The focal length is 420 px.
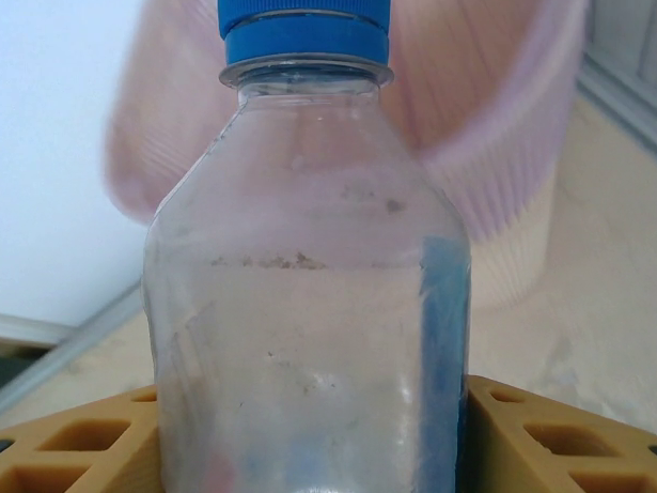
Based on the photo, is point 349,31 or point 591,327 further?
point 591,327

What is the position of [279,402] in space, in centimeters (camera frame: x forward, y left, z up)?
(6.5, 0.8, -2.4)

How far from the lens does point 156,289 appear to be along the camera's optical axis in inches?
2.76

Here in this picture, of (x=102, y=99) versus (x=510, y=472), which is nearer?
(x=510, y=472)

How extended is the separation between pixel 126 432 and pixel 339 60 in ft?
0.231

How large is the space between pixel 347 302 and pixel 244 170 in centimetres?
2.7

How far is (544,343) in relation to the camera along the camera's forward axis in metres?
0.370

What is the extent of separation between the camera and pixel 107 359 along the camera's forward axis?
2.092 feet

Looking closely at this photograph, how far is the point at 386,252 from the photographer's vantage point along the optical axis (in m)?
0.065

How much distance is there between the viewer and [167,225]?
0.070 metres

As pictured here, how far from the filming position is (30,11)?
0.379 metres

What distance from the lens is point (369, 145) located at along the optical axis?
72 mm

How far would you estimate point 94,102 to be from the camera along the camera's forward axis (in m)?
0.468

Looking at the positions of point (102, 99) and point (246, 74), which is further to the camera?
point (102, 99)

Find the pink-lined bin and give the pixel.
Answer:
[498,129]

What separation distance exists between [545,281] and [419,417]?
36.5cm

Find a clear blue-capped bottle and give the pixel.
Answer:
(306, 258)

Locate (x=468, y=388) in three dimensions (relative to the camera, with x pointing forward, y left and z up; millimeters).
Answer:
(83, -27, -28)

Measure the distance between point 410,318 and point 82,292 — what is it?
0.796m
